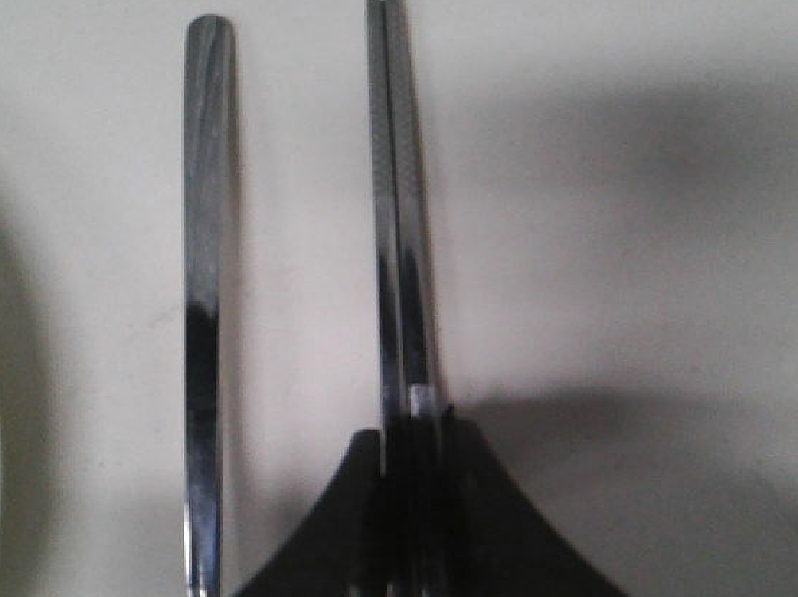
### Q: in the end effector's frame, how should the end effector translate to align with the chopsticks @ (396,203)?
A) 0 centimeters left and 4 centimeters up
B) 0 centimeters left and 4 centimeters down
A)

### In the image from the wrist camera, what shift lines the gripper up on the fork handle @ (203,305)?
A) 4 centimeters left and 2 centimeters up
B) 4 centimeters right and 2 centimeters up
A)

### How far past the fingertips, in the pointing direction, is the fork handle @ (203,305)? I need it in cm.
3 centimeters

### How far forward along the gripper's pointing direction does the chopsticks @ (396,203) sit relative to the gripper's fingertips?
A) 1 centimeter
B) 2 centimeters
C) 3 centimeters
C)

